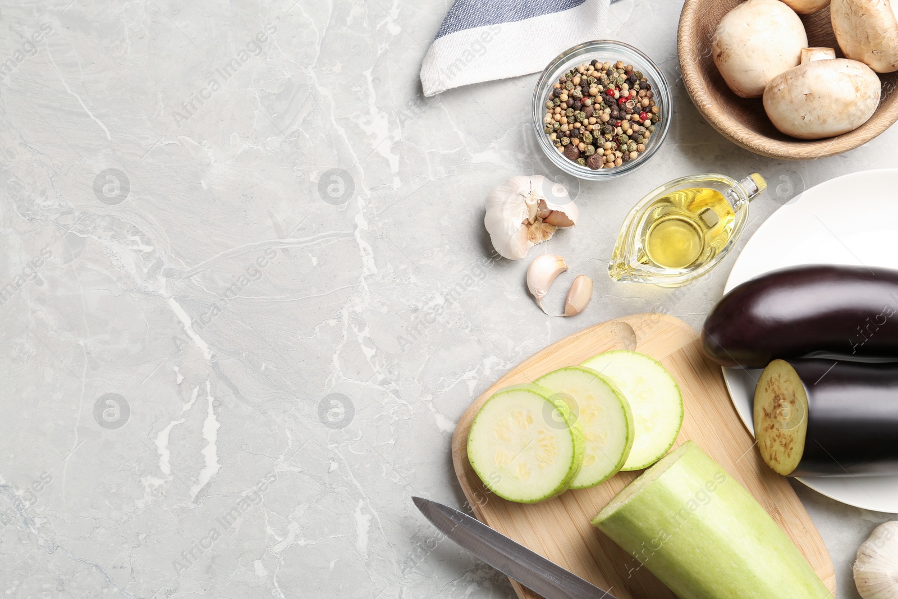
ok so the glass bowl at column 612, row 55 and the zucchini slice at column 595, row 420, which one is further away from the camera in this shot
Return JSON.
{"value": "glass bowl"}
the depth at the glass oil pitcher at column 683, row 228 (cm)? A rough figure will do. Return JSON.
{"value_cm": 42}
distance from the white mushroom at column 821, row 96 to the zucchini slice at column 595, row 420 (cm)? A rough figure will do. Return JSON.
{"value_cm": 21}
